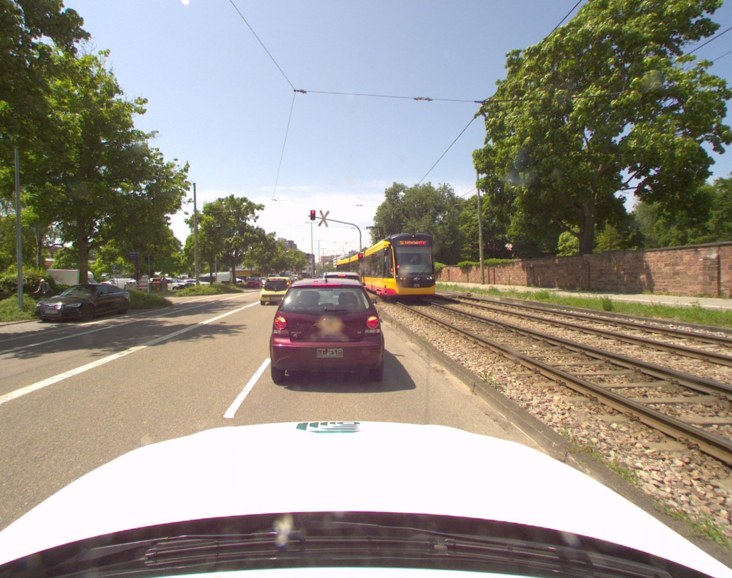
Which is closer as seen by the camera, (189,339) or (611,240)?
(189,339)

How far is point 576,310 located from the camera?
582 inches

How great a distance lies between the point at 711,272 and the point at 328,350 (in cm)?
1761

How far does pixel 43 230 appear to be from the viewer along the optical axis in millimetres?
21561

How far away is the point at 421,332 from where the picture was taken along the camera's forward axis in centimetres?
1043

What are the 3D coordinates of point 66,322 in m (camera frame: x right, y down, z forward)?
(-11.79, 1.29, 14.29)

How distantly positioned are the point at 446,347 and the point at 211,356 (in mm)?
4658

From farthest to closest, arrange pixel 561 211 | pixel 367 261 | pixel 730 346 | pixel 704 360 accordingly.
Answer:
pixel 367 261 → pixel 561 211 → pixel 730 346 → pixel 704 360

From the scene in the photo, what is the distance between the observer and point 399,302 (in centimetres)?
2152

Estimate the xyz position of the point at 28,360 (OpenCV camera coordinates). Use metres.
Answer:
(-6.42, 1.35, 6.86)

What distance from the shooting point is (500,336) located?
395 inches

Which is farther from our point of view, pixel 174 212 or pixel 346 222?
pixel 346 222

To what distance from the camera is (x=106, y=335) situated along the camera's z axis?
392 inches

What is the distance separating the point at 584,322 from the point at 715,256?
25.9 feet

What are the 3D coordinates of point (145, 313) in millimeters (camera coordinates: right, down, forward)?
(-10355, 1151, 17394)

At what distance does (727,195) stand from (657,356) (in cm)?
7716

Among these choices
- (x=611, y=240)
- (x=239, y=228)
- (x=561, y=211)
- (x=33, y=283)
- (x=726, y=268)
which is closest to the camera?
(x=726, y=268)

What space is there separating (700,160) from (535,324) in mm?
17413

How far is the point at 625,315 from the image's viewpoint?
12504 mm

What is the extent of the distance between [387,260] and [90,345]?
14.7m

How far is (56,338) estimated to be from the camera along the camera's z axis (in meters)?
10.2

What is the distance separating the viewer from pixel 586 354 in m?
7.83

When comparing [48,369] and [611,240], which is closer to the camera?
[48,369]
